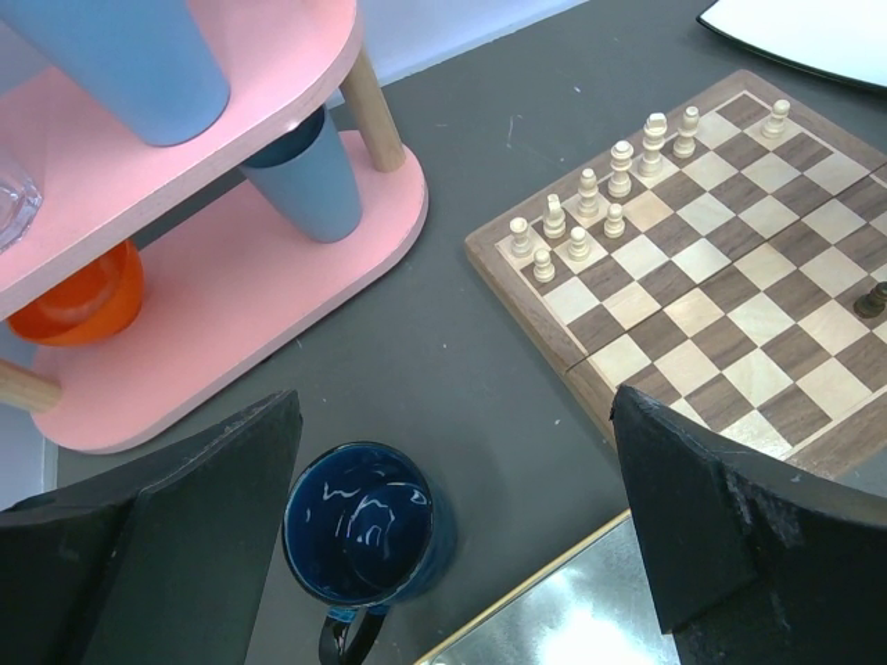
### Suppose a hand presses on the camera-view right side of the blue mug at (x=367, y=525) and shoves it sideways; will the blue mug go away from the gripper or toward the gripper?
Away from the gripper.

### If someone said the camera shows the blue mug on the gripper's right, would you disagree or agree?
Disagree.

